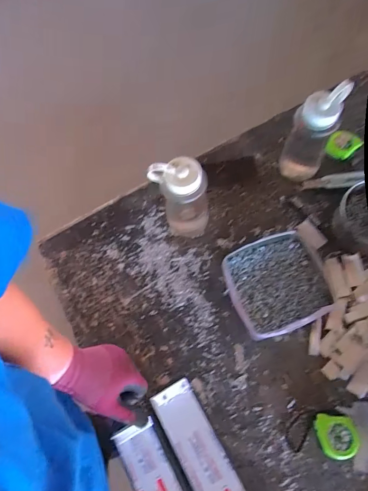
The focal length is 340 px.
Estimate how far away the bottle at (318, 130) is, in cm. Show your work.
Opposite edges: (346, 79), (298, 181)
Real span ≈ 25.5 cm
Span in the image = √((346 - 298)² + (181 - 79)²) = 113 px
Distance = focal length · real span / span in the image = 340 · 25.5 / 113 = 76.7 cm
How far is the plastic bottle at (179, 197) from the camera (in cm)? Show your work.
Opposite edges: (169, 160), (202, 234)
Real span ≈ 16.6 cm
Span in the image = √((202 - 169)² + (234 - 160)²) = 81 px
Distance = focal length · real span / span in the image = 340 · 16.6 / 81 = 69.7 cm
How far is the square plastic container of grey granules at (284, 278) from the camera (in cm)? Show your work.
Opposite edges: (231, 302), (322, 266)
Real span ≈ 20.6 cm
Span in the image = √((322 - 231)² + (302 - 266)²) = 98 px
Distance = focal length · real span / span in the image = 340 · 20.6 / 98 = 71.5 cm
